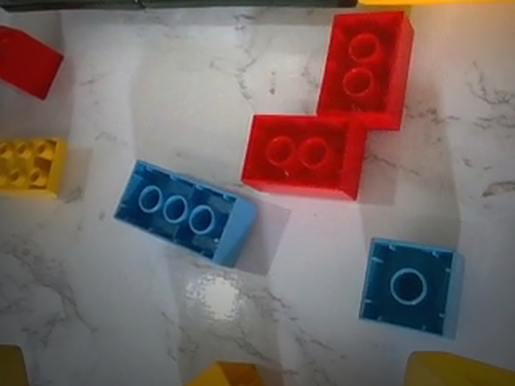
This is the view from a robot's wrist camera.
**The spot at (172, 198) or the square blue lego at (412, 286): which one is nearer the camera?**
Between the spot at (172, 198) and the square blue lego at (412, 286), the one closer to the camera is the square blue lego at (412, 286).

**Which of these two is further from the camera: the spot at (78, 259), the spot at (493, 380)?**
When the spot at (78, 259) and the spot at (493, 380) are compared by camera distance, the farther is the spot at (78, 259).

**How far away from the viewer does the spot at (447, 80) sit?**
The depth of the spot at (447, 80) is 27.3 centimetres.

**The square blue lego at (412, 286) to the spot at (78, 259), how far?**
From the square blue lego at (412, 286) to the spot at (78, 259) it is 18.5 centimetres.

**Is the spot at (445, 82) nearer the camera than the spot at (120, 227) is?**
yes

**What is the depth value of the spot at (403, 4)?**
The range from the camera to the spot at (403, 4) is 28.8 centimetres.

